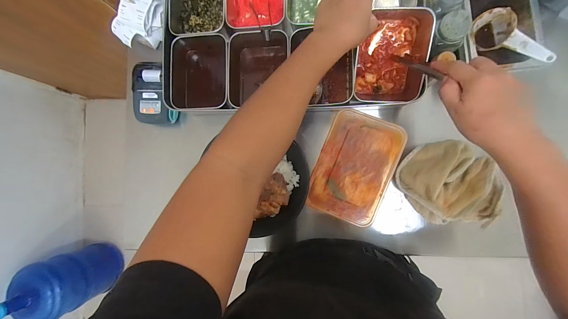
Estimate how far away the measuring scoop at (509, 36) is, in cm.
39.0
